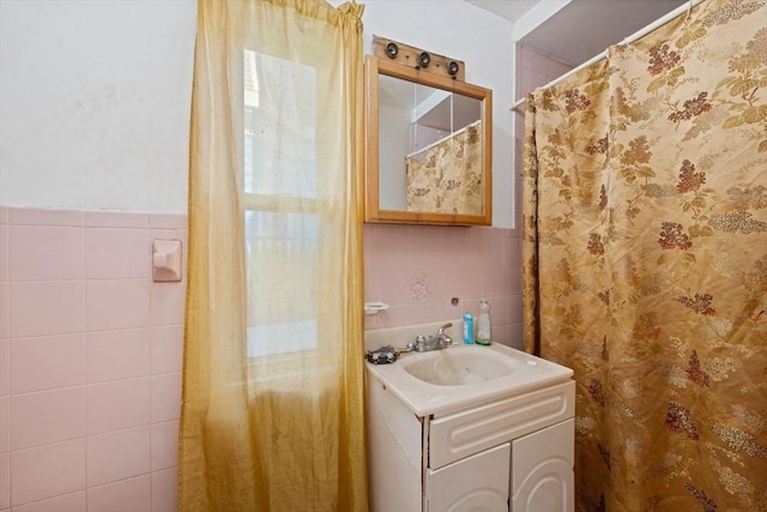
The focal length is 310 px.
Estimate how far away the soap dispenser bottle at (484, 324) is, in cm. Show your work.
Opposite edges: (483, 297), (483, 345)
Real span ≈ 21.2 cm
Span in pixels = 345 − 297 = 48 px
Distance from the camera = focal length × real span / span in pixels = 310 × 21.2 / 48 = 136.9 cm
